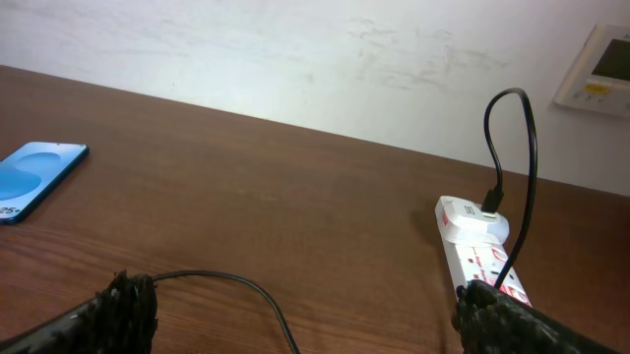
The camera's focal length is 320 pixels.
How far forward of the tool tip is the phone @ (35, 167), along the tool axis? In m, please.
0.274m
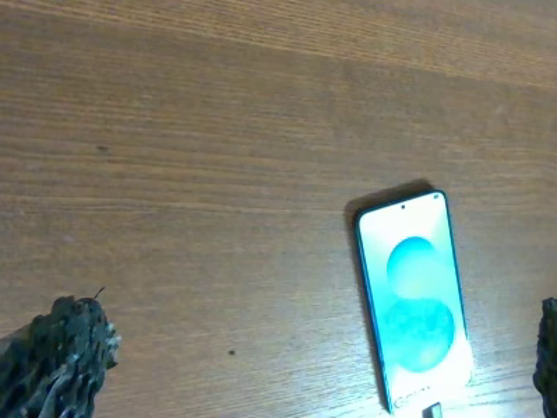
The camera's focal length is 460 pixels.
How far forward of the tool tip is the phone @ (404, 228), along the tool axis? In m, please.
0.196m
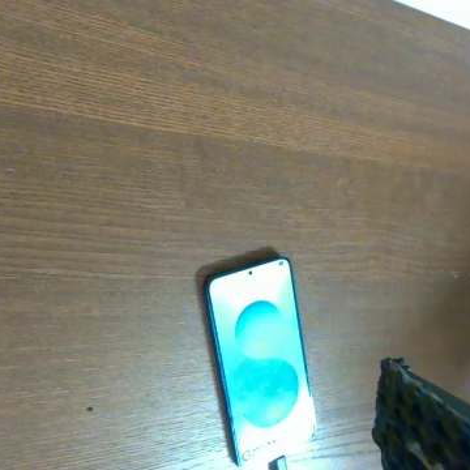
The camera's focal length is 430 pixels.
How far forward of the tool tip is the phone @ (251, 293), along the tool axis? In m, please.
0.196m
